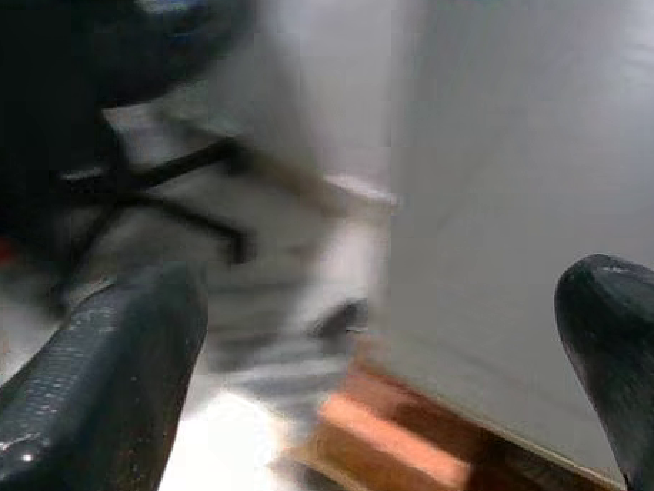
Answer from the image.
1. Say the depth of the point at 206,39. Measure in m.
0.885 meters.
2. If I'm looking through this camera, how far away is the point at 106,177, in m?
0.851 meters.
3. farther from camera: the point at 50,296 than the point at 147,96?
Yep.
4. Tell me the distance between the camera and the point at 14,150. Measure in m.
0.826 meters.
